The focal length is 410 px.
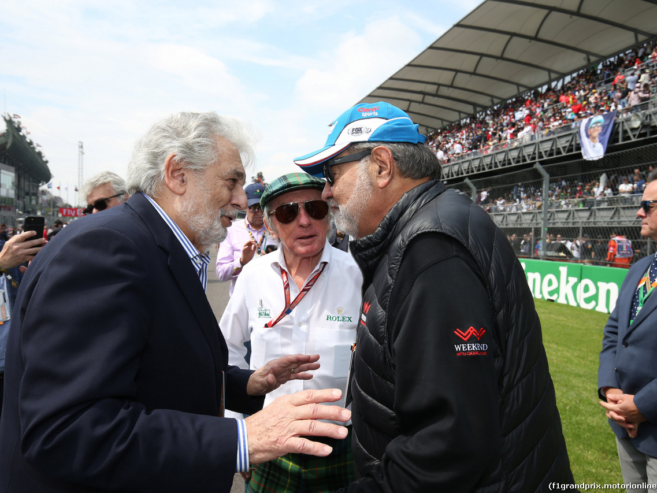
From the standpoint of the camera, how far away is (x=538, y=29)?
66.3 ft

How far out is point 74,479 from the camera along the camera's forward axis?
1008 millimetres

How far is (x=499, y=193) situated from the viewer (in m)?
18.3

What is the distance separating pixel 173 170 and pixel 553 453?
1701 mm

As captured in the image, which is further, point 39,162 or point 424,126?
point 39,162

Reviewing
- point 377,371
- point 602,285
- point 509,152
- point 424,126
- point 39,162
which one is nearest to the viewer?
point 377,371

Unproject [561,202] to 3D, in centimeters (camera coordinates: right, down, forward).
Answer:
(783, -148, 1397)

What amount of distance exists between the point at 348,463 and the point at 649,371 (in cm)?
183

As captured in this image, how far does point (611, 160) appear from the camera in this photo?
1499cm

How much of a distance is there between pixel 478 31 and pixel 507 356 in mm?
22589

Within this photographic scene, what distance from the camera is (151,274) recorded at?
1.23m

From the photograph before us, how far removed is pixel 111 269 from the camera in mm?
1098

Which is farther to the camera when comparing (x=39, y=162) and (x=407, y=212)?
(x=39, y=162)

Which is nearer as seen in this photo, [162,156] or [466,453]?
[466,453]

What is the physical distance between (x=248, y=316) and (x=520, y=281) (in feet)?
5.52

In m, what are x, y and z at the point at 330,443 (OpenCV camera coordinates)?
(0.01, 1.06, 2.20)

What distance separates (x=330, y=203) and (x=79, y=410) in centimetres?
161

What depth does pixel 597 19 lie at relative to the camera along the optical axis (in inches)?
732

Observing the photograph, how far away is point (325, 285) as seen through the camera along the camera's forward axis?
245 centimetres

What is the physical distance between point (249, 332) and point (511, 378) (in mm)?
1708

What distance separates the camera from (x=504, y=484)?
49.0 inches

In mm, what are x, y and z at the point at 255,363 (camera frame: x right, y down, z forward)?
(-435, 694, 2418)

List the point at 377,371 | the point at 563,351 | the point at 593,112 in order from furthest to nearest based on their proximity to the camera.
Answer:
1. the point at 593,112
2. the point at 563,351
3. the point at 377,371
